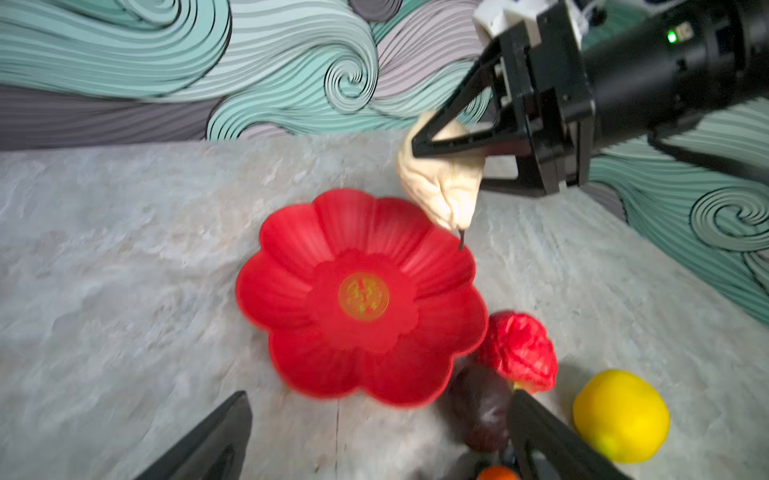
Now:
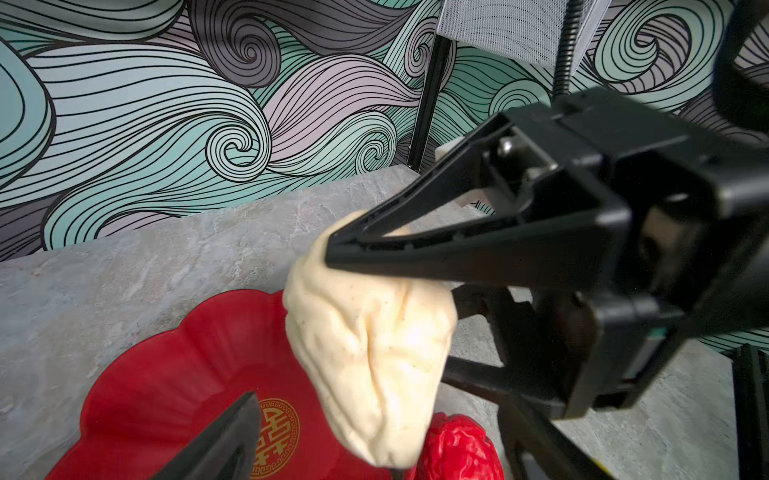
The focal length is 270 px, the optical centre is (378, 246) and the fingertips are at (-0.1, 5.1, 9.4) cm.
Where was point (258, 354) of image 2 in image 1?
[358, 241]
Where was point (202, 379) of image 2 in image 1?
[321, 246]
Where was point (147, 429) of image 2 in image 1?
[290, 264]
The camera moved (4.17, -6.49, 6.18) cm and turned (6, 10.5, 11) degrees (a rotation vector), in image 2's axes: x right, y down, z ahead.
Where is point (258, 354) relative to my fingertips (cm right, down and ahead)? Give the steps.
Same point in image 1: (358, 241)
Lens distortion: small, but non-square pixels can throw off triangulation
Estimated depth ≈ 29.0 cm
Right of the camera ≈ -12.9 cm
Down from the camera ≈ 10.8 cm
Offset = (right, down, depth) − fingertips = (-12.9, 10.8, 29.0) − (-0.1, 5.1, 9.4) = (-12.8, 5.7, 19.6) cm
If I closed now, would that point be between the fingertips? no
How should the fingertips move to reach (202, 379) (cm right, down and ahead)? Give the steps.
Same point in image 1: (321, 246)
Lens distortion: small, but non-square pixels can throw off triangulation
Estimated depth ≈ 26.1 cm
Right of the camera ≈ -17.1 cm
Down from the camera ≈ 12.0 cm
Offset = (right, down, depth) − fingertips = (-17.1, 12.0, 26.1) − (-0.1, 5.1, 9.4) = (-17.0, 6.9, 16.7) cm
If I closed now, would that point be between the fingertips? no
